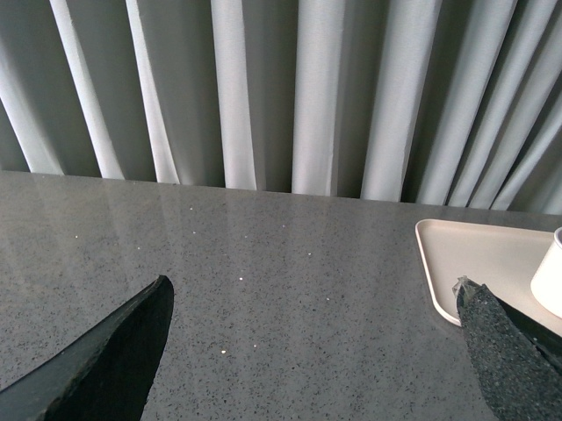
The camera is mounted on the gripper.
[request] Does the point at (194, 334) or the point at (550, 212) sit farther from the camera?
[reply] the point at (550, 212)
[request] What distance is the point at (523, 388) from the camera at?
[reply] 7.4 cm
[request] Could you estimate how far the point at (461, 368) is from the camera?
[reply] 35.3 cm
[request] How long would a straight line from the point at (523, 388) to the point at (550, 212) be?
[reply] 70.7 cm
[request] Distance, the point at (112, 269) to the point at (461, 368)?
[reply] 43.8 cm
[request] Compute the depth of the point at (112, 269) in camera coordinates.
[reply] 47.6 cm
